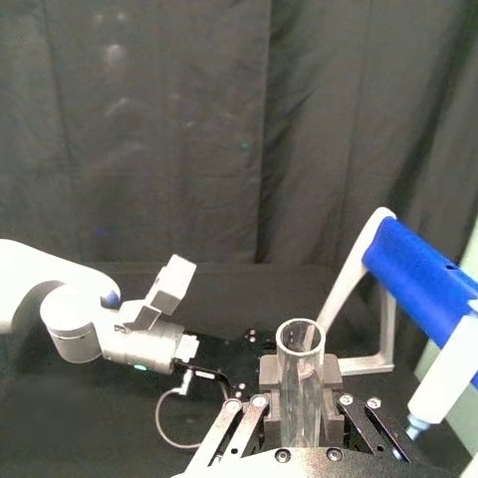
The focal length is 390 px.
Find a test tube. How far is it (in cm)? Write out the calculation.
Pixel: (300, 336)
Endpoints: (280, 382), (322, 382)
Span in the image = 322 − 280 = 42 px
True span ≈ 1.7 cm
Depth = focal length × true span / span in the image = 390 × 1.7 / 42 = 15.8 cm
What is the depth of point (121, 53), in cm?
68.5
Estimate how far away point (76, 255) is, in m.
0.853
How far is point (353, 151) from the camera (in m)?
0.816
